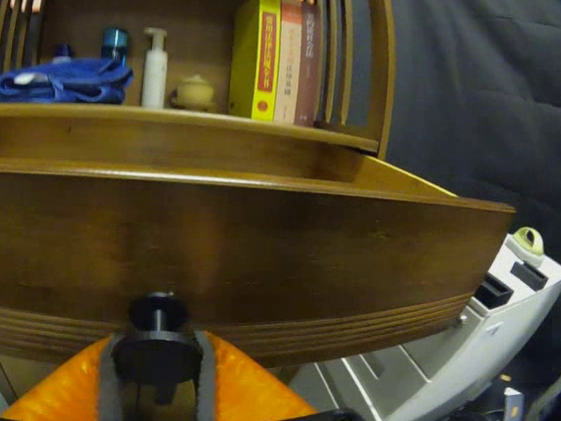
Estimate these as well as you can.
Query: Guess how far the dark round knob at (157,350) is from the lens. In m, please.
Result: 0.108
Query: Guess how far the white pump bottle at (155,69) is from the lens. In m, please.
Result: 0.578
Query: Guess how far the small beige pot at (194,92) is from the lens. In m, please.
Result: 0.592
Query: Guess how far pixel (181,229) is from the lens. In m, please.
Result: 0.134
Query: Guess how far the blue cloth at (61,81) is from the lens. In m, please.
Result: 0.346
Query: Guess how far the wooden drawer at (151,240) is from the lens. In m, please.
Result: 0.131
Query: Compute the depth of pixel (179,180) in camera coordinates. In m, please.
Result: 0.125
